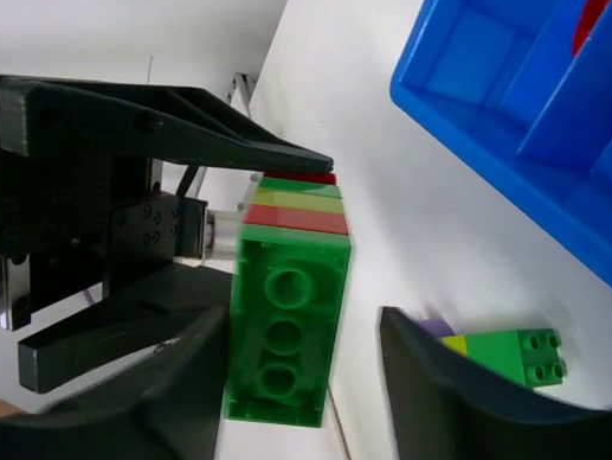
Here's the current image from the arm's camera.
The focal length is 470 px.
depth reading for point column 424, row 34: 260 mm
point column 53, row 345 camera range: 173 mm
point column 303, row 202 depth from viewpoint: 157 mm
